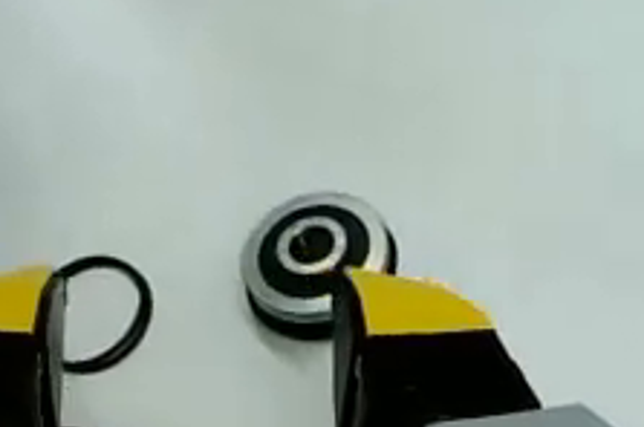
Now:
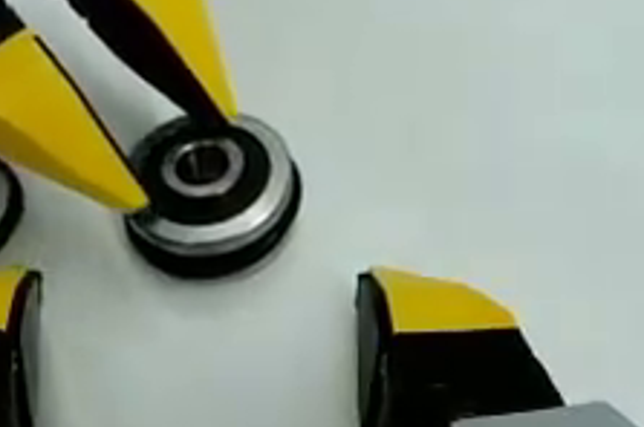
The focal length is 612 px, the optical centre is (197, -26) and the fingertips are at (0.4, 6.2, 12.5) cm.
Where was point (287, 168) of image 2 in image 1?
[383, 237]
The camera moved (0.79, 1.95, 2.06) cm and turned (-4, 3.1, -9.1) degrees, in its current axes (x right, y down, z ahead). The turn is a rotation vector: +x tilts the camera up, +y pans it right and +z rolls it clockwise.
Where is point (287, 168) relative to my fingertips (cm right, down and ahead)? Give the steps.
In image 1: (383, 237)
Lens distortion: too large to triangulate
Depth ~ 13.6 cm
Right of the camera ~ 2.1 cm
Down from the camera ~ 4.5 cm
From the fingertips = (right, down, depth) - fingertips = (2.1, 4.5, 13.6) - (0.4, 6.2, 12.5) = (1.7, -1.7, 1.1) cm
Would closing now pinch that exact spot? maybe
